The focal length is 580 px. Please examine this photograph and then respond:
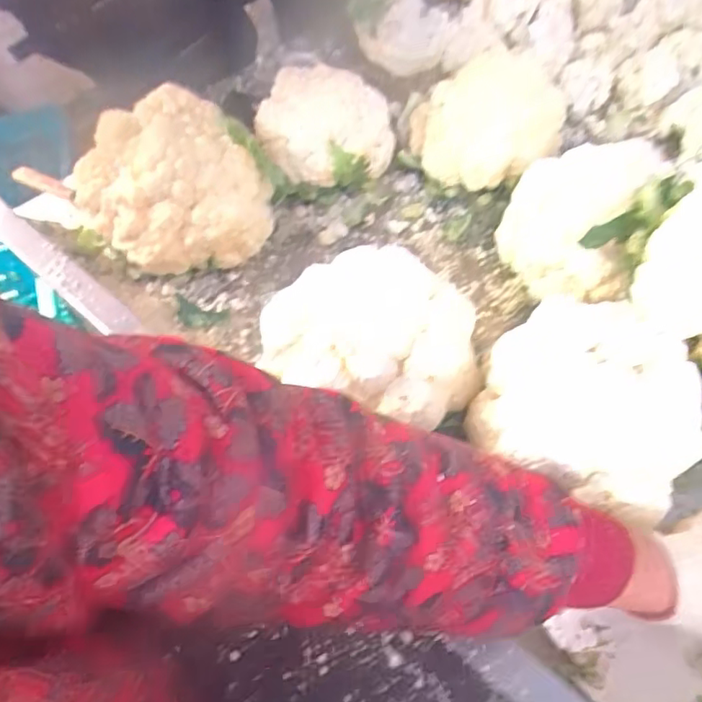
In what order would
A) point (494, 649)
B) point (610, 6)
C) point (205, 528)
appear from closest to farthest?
point (205, 528)
point (494, 649)
point (610, 6)

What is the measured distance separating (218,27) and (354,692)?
3.124 feet

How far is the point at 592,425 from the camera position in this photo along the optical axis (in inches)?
16.47

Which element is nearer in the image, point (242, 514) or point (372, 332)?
point (242, 514)

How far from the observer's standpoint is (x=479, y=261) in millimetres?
687

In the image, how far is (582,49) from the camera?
34.99 inches

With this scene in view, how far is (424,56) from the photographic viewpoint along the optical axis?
2.823 ft

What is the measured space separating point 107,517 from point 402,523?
0.151 m

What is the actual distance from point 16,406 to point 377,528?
0.589 ft

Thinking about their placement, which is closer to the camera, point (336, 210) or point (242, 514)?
point (242, 514)

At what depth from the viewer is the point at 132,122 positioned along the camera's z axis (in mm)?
587

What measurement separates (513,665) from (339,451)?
226 mm

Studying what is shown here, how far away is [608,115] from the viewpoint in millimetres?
833

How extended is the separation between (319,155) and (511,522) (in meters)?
0.487

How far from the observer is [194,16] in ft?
3.046

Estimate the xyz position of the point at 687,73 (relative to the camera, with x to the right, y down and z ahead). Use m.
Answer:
(0.490, -0.403, 0.838)

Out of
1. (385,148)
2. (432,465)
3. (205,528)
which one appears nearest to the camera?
(205,528)

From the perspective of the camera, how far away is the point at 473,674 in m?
0.391

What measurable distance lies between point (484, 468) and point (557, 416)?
122 millimetres

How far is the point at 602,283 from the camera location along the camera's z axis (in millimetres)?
541

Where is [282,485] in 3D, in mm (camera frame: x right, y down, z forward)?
(-31, 60, 259)

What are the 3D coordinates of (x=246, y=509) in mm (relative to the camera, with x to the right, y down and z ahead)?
(-42, 65, 235)

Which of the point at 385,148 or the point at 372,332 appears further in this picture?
the point at 385,148
